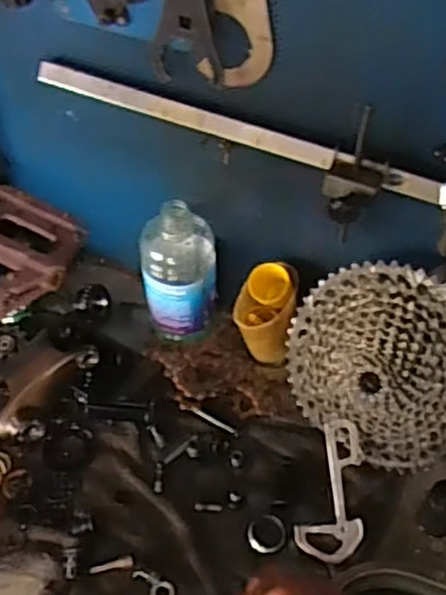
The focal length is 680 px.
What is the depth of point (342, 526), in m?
0.624
